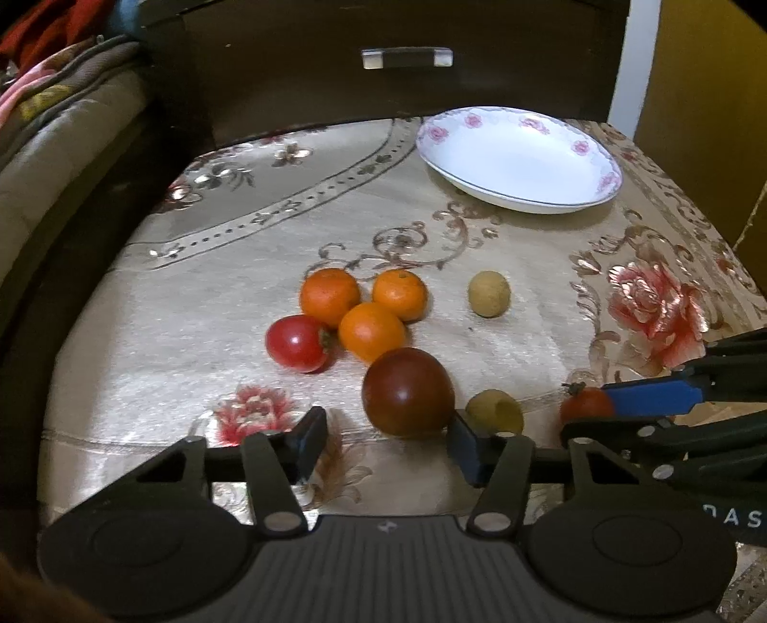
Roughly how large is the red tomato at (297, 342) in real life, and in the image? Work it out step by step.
True size: about 2.8 cm
Endpoints: (297, 315), (297, 371)
Apparent size = 371 - 315 = 56 px
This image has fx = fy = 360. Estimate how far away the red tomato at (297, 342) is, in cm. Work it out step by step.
Depth = focal length * true size / apparent size = 360 * 2.8 / 56 = 18.0 cm
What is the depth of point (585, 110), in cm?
33.2
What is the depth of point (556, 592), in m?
0.040
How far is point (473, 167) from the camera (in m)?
0.282
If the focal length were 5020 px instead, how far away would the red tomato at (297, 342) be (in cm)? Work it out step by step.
Depth = focal length * true size / apparent size = 5020 * 2.8 / 56 = 251.0 cm
